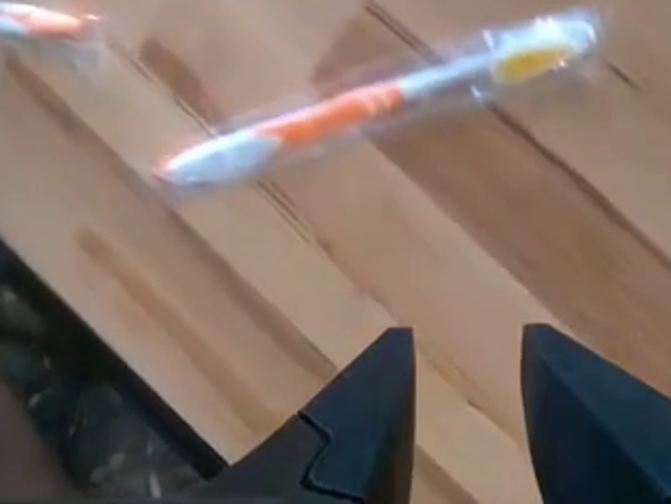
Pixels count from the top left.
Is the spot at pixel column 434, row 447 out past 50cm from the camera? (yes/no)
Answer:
No
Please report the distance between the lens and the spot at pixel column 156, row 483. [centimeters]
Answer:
The camera is 71.4cm from the spot at pixel column 156, row 483.
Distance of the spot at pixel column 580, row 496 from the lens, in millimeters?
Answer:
About 78mm.
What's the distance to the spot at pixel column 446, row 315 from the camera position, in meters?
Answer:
That's 0.254m.
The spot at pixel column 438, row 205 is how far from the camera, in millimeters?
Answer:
Roughly 239mm from the viewpoint.
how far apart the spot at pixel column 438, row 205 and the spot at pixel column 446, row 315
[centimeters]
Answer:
Around 4.3cm.
